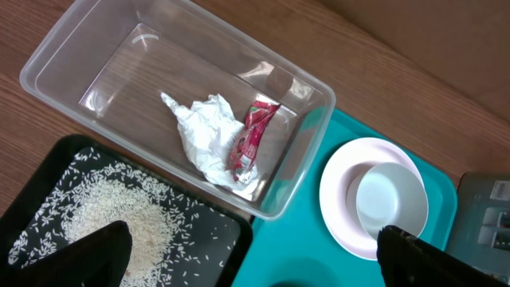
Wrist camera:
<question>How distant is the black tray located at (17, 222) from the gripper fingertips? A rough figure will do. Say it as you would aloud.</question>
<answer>fifteen inches</answer>
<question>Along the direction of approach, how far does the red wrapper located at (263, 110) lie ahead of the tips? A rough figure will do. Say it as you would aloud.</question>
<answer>twelve inches</answer>
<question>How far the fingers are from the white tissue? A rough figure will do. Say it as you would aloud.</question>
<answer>ten inches</answer>
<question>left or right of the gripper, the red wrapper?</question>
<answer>right</answer>
